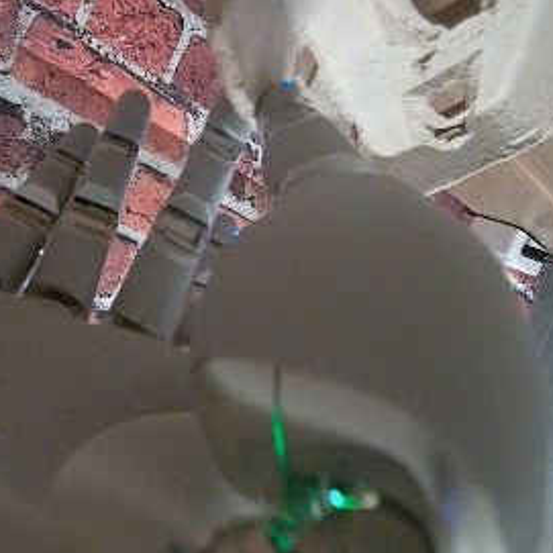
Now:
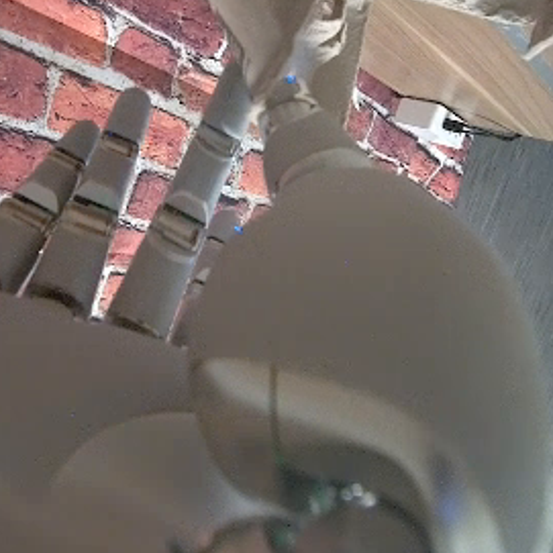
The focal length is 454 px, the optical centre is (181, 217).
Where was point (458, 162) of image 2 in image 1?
[530, 287]
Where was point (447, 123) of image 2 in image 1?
[527, 250]
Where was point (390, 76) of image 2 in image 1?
[466, 193]
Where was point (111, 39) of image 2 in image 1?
[191, 137]
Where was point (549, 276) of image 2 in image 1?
out of view
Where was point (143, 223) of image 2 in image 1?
hidden
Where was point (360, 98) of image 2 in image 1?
hidden
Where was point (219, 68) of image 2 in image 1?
hidden
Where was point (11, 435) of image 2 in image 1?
on the gripper
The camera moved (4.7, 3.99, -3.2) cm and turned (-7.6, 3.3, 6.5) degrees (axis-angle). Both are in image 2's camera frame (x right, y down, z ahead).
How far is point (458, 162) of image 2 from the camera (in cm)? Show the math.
In image 1: (530, 287)
Lens distortion: small, but non-square pixels can throw off triangulation
Depth ≈ 100.3 cm
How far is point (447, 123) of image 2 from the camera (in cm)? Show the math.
In image 1: (527, 250)
Lens distortion: small, but non-square pixels can throw off triangulation
Depth ≈ 78.9 cm
